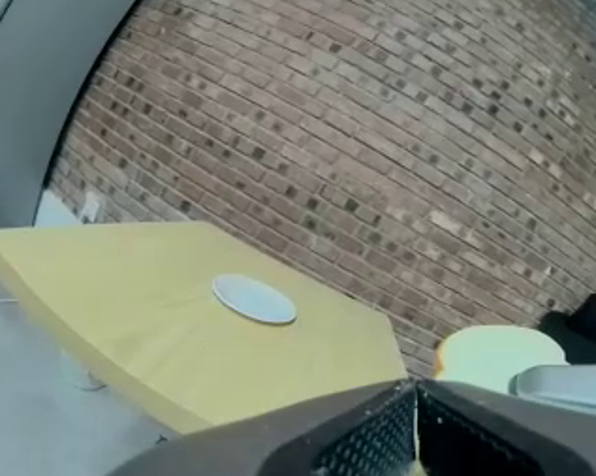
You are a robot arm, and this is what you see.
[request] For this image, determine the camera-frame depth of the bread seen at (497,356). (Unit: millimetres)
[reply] Approximately 146 mm
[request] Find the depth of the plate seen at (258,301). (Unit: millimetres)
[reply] Approximately 553 mm
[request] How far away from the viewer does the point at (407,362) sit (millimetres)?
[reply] Approximately 1006 mm
